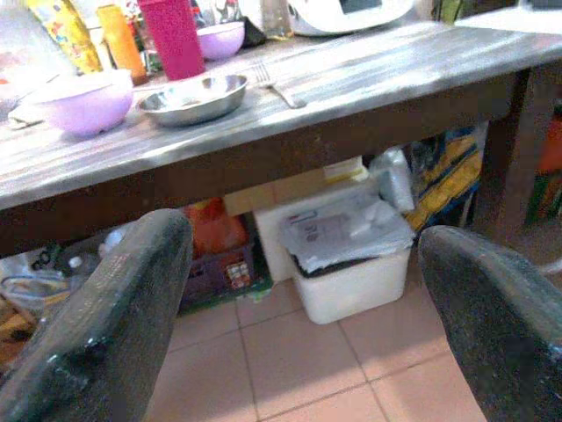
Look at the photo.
[request] Tell me the distance between the camera and the surface at <452, 245>. Report lengths in centimetres. Leave out the unit.
[reply] 8.4
[request] Tell me the distance between the camera and the surface at <347, 277>. Report lengths in centimetres. Leave out the unit.
[reply] 92.4
[request] Tell me the distance between the camera and the surface at <258, 25>. Report lengths in centimetres. Leave out the unit.
[reply] 94.0
[request] Tell me the distance between the camera and the surface at <515, 106>. Report lengths in centimetres. Leave out the unit.
[reply] 53.5
[request] Tell me the distance between the camera and the steel bowl at <193, 94>. Report lengths in centimetres. Leave out the unit.
[reply] 53.9
